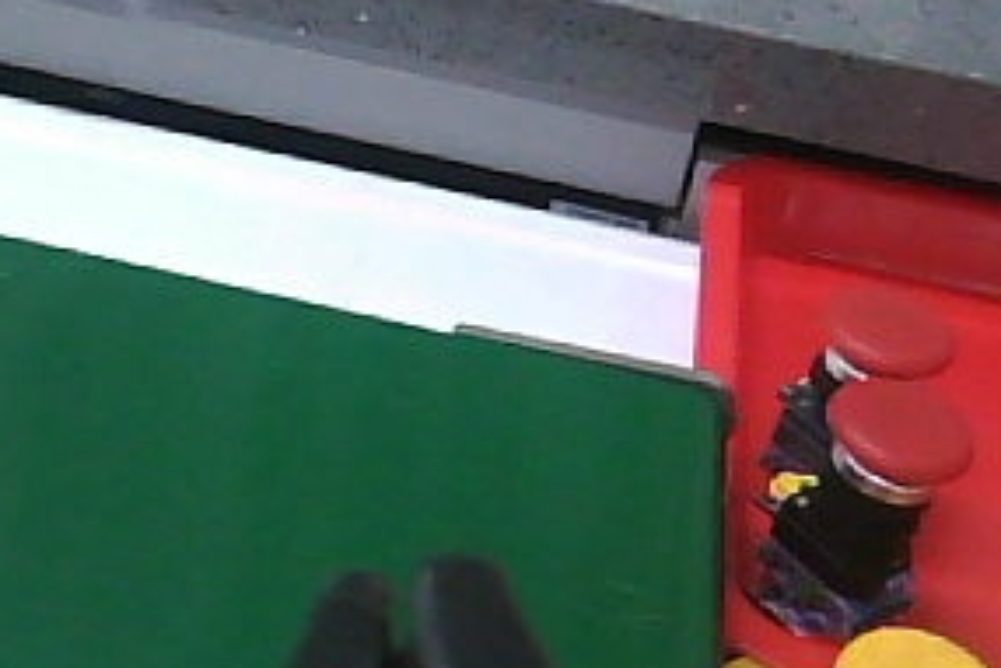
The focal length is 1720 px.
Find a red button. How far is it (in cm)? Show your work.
Pixel: (904, 431)
Edge pixels: (834, 435), (971, 435)
Apparent size = 971 - 834 = 137 px
Physical size ~ 3.5 cm
Depth = focal length * physical size / apparent size = 1720 * 3.5 / 137 = 43.9 cm
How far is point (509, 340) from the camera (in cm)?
47.0
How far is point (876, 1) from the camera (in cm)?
61.9
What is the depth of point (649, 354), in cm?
59.2
